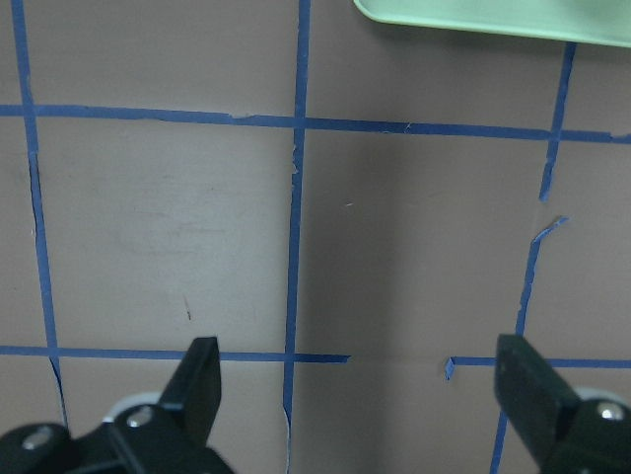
[request] What's the z-distance of the point at <79, 153> from the camera? In inches, please.
[reply] 16 inches.
[request] What's the z-distance of the point at <609, 336> from the camera? In inches, please.
[reply] 19 inches.
[request] What's the z-distance of the point at <16, 297> from the camera? In inches, please.
[reply] 18 inches.
[request] What's the z-distance of the point at <571, 283> from the camera? In inches, please.
[reply] 19 inches.
[request] What's the z-distance of the point at <487, 202> from the camera? In inches, please.
[reply] 18 inches.
